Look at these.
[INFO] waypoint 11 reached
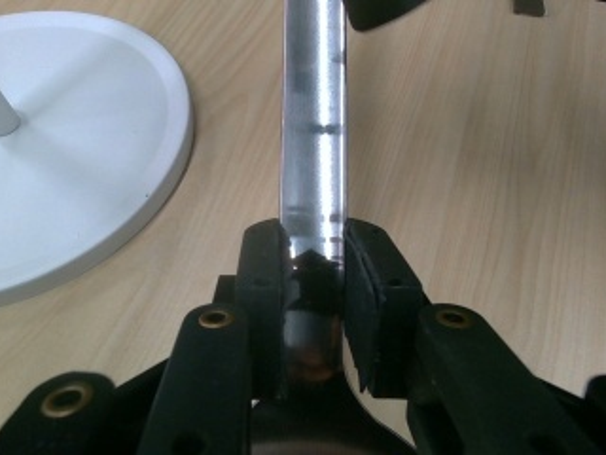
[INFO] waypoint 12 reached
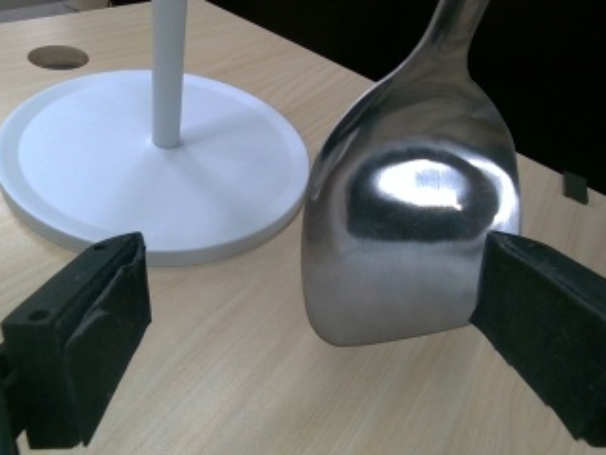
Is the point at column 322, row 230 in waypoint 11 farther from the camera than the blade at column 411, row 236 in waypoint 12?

no

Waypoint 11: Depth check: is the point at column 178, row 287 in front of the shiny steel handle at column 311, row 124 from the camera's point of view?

no

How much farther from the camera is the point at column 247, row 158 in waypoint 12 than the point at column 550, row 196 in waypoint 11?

2.8 inches

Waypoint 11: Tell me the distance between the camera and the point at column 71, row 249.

around 7.2 inches

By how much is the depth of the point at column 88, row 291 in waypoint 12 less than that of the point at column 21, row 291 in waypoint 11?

4.1 inches

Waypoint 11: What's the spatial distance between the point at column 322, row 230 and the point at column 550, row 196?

around 7.2 inches

